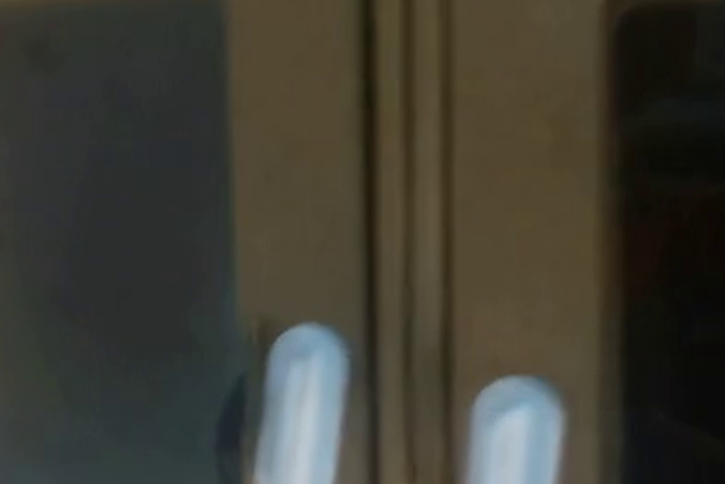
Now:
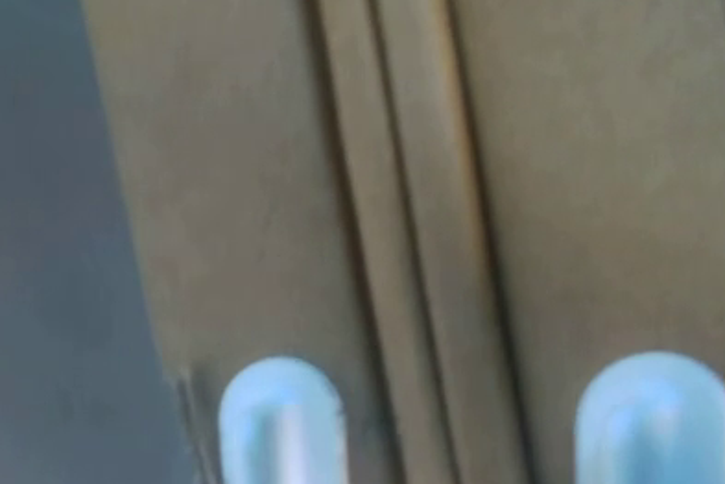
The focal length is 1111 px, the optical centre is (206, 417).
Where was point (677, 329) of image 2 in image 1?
[543, 349]
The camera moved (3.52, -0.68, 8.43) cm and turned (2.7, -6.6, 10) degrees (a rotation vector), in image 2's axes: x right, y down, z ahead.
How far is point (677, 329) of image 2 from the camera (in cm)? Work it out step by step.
Match in image 1: (543, 349)
Lens distortion: small
Corrected for the turn = (543, 349) rotated by (-2.7, 6.6, -10) degrees = (673, 328)
Parallax in x = 673 - 677 = -4 px, too small to triangulate
Estimated depth ~ 11.2 cm
